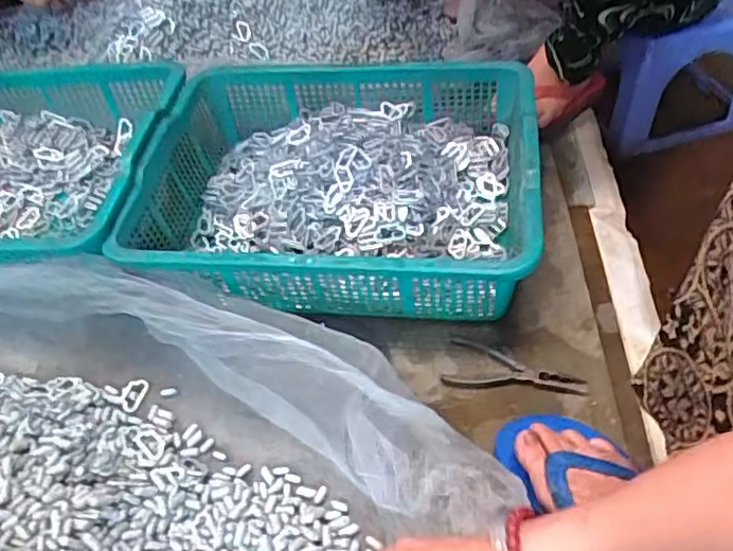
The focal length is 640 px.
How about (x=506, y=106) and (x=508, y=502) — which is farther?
(x=506, y=106)

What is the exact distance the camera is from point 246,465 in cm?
63.8

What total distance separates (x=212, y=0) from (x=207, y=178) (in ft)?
1.101

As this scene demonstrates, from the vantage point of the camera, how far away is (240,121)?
0.896 m

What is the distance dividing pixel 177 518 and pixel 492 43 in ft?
2.760

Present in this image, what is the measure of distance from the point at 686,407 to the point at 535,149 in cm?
32.9

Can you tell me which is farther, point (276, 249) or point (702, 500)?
point (276, 249)

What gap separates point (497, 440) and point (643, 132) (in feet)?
2.189

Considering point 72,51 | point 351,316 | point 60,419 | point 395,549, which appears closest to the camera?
point 395,549

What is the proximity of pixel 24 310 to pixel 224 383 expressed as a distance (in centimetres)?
26.1

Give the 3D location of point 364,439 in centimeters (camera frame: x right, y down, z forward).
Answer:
(-0.1, 14.9, 58.0)

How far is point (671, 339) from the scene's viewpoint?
473mm

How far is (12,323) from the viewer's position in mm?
729

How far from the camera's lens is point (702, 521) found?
349 mm

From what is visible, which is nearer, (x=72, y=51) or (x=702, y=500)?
(x=702, y=500)

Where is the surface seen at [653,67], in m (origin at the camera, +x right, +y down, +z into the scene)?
(0.431, -0.313, 0.958)

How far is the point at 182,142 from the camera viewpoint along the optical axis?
819 millimetres

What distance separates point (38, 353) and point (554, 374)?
58.7cm

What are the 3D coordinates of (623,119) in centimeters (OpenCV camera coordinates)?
(41.0, -24.9, 101.8)

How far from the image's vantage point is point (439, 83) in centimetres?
83.8

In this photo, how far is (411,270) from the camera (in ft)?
2.063

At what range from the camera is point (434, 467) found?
0.559 meters

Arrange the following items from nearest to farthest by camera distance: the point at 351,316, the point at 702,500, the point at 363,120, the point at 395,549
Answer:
1. the point at 702,500
2. the point at 395,549
3. the point at 351,316
4. the point at 363,120
